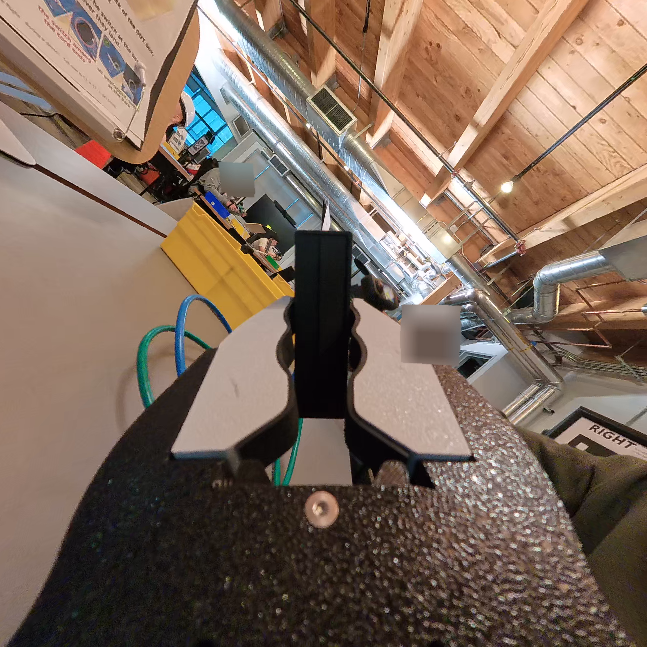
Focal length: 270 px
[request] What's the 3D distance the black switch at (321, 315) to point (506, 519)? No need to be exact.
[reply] roughly 9 cm
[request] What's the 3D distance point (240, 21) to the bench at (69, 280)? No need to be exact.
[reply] roughly 560 cm
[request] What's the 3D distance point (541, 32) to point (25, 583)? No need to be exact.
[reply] roughly 293 cm
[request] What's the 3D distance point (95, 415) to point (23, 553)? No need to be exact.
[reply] roughly 7 cm
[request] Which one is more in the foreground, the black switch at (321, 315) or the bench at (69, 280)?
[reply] the black switch
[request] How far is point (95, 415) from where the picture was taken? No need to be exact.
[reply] roughly 16 cm
